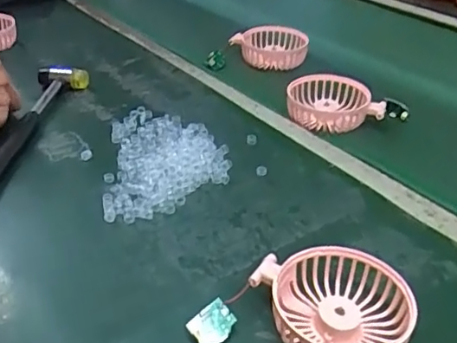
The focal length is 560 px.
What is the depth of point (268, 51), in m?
0.76
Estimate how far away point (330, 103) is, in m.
0.62
